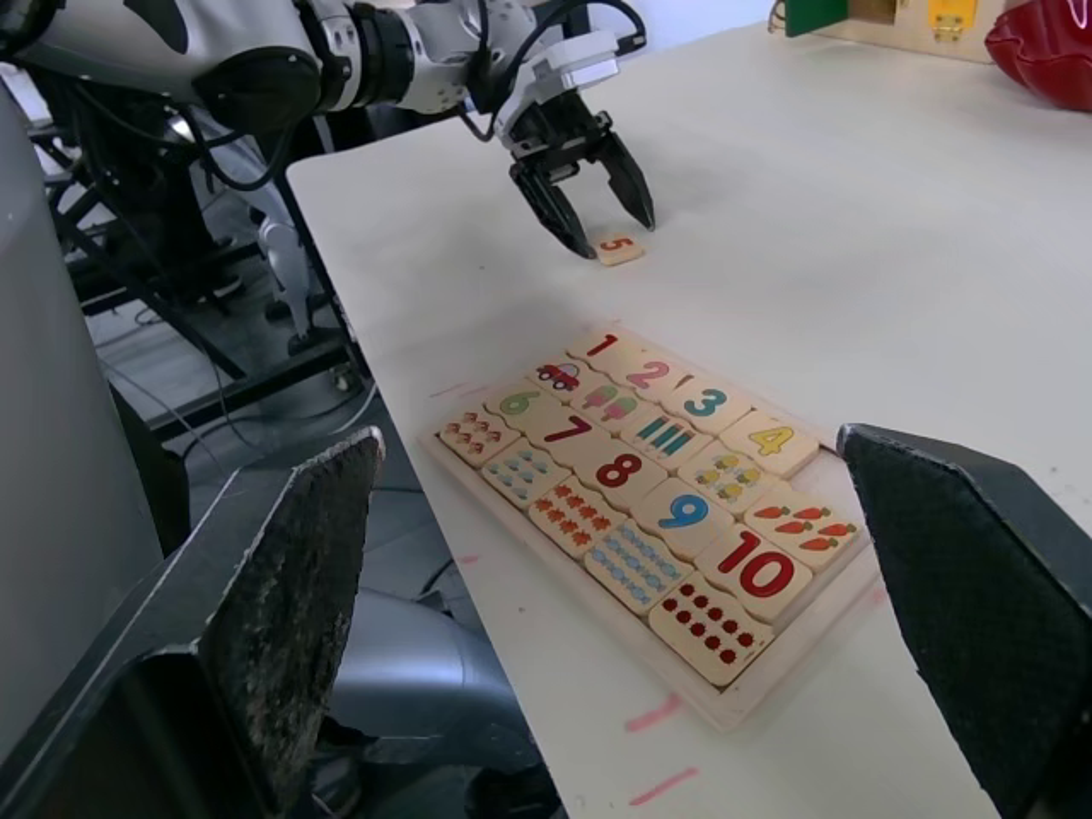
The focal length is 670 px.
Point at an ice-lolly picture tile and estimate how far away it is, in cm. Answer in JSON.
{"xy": [632, 562], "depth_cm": 25.5}
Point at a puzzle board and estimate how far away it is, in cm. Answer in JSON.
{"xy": [691, 511], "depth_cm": 26.7}
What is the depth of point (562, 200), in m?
0.448
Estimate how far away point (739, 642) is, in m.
0.222
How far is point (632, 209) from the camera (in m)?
0.461
